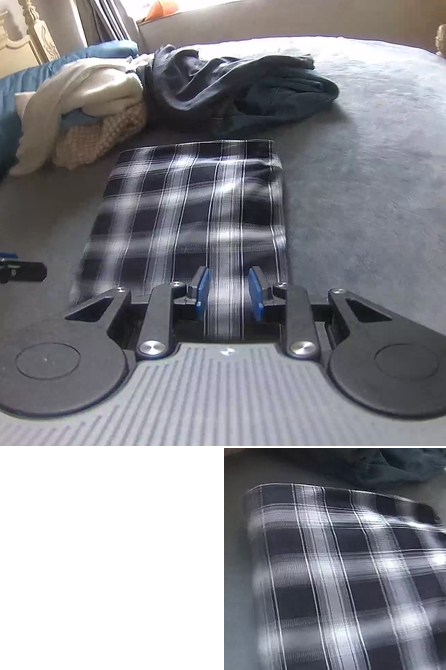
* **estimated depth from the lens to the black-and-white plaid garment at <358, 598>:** 25.6 centimeters
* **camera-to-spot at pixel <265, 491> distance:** 28.8 centimeters
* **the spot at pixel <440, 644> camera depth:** 25.3 centimeters
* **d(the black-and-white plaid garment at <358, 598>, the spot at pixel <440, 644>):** 8.6 centimeters
